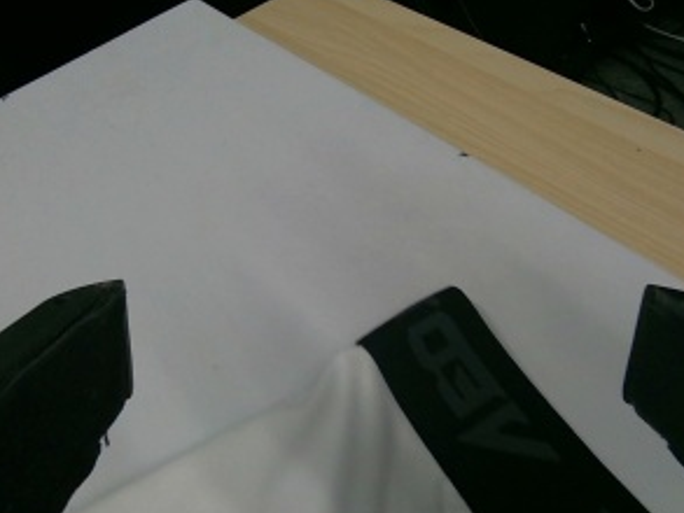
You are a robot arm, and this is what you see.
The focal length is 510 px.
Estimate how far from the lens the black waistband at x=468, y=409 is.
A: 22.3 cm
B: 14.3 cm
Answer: B
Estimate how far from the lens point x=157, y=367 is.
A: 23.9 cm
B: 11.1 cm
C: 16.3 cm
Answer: C
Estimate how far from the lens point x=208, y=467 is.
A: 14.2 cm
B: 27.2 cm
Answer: A
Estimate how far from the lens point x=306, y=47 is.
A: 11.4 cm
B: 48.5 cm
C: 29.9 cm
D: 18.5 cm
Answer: C
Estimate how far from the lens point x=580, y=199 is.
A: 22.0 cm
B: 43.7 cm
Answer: A
